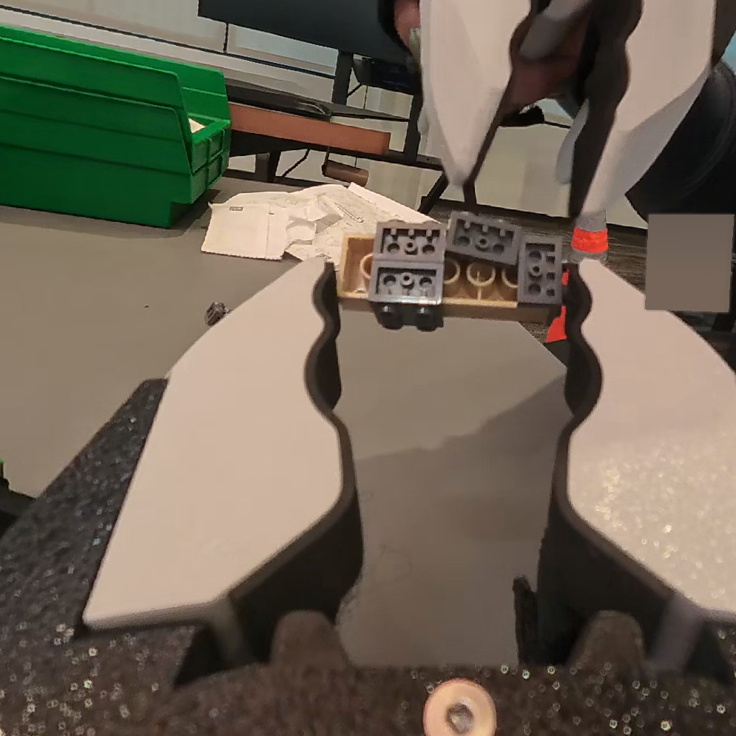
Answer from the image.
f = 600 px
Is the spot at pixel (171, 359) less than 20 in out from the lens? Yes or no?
yes
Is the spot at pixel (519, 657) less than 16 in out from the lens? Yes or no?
yes
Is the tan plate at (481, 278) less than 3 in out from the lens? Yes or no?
no
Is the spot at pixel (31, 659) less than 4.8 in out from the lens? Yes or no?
yes
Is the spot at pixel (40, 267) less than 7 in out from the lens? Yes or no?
no
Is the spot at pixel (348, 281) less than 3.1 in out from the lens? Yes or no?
no
